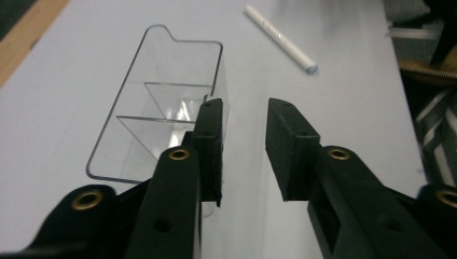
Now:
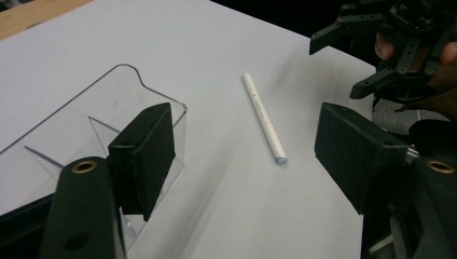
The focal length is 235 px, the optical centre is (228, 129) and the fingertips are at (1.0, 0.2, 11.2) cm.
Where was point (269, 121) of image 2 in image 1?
[287, 39]
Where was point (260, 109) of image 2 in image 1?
[274, 32]
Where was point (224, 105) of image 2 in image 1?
[240, 42]
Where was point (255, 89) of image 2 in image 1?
[262, 16]
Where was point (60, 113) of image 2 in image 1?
[125, 87]
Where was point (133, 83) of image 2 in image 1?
[165, 41]
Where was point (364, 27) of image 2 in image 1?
out of view
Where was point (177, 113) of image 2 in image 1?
[214, 53]
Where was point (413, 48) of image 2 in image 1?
out of view
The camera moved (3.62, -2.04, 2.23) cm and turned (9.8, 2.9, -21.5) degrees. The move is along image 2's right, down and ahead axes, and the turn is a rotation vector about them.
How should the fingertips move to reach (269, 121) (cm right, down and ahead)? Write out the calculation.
Same point in image 1: (287, 39)
Lens distortion: small
Corrected for the turn = (287, 39) rotated by (-9.8, -2.9, 21.5) degrees = (293, 106)
Disparity in x = 293 - 269 = 24 px
Pixels from centre = 293 - 228 = 65 px
Depth = (focal length * move right - pixels from centre * move ahead) / disparity = (235 * 3.62 - 65 * 2.23) / 24 = (850.7 - 144.95) / 24 = 705.75 / 24 = 29.4 cm
Right of the camera = (x - centre x) * depth / focal length = (269 - 228) * 29.4 / 235 = 5.1 cm
Down from the camera = (y - centre y) * depth / focal length = (121 - 129) * 29.4 / 235 = -1.0 cm
From the fingertips = (right, down, depth) - fingertips = (5.1, -1.0, 29.4) - (1.0, 0.2, 11.2) = (4.1, -1.2, 18.2) cm
Between the fingers? no
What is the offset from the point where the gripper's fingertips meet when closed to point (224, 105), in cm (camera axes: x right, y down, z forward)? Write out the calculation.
Same point in image 1: (240, 42)
Lens distortion: small
Corrected for the turn = (240, 42) rotated by (-9.8, -2.9, 21.5) degrees = (250, 92)
Disparity in x = 250 - 224 = 26 px
Pixels from centre = 250 - 228 = 22 px
Depth = (focal length * move right - pixels from centre * move ahead) / disparity = (235 * 3.62 - 22 * 2.23) / 26 = (850.7 - 49.06) / 26 = 801.64 / 26 = 30.8 cm
Right of the camera = (x - centre x) * depth / focal length = (224 - 228) * 30.8 / 235 = -0.5 cm
Down from the camera = (y - centre y) * depth / focal length = (105 - 129) * 30.8 / 235 = -3.1 cm
From the fingertips = (right, down, depth) - fingertips = (-0.5, -3.1, 30.8) - (1.0, 0.2, 11.2) = (-1.5, -3.3, 19.6) cm
Between the fingers? no
